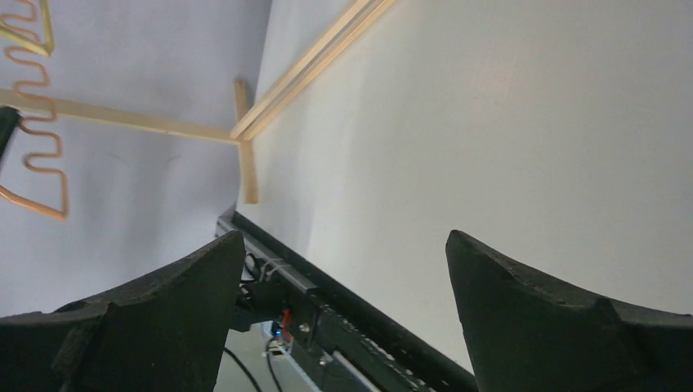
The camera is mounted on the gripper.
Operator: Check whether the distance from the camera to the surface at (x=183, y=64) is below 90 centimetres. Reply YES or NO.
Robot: YES
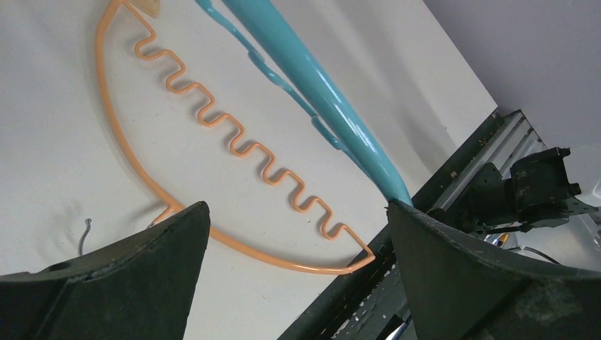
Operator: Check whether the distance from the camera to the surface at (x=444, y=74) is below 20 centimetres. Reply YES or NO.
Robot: NO
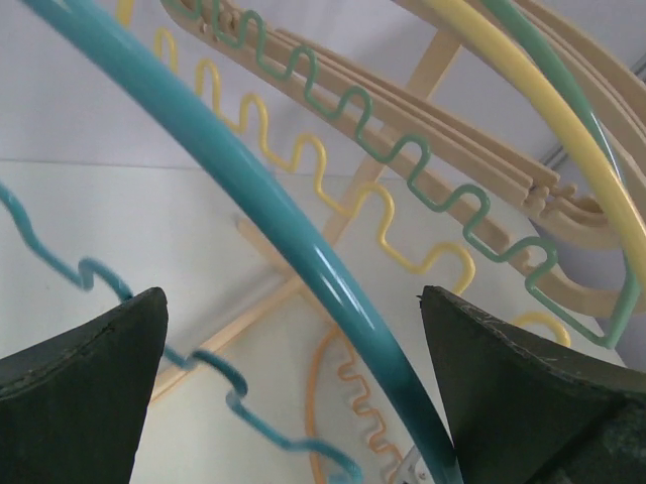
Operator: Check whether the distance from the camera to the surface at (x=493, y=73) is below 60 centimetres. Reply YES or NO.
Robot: NO
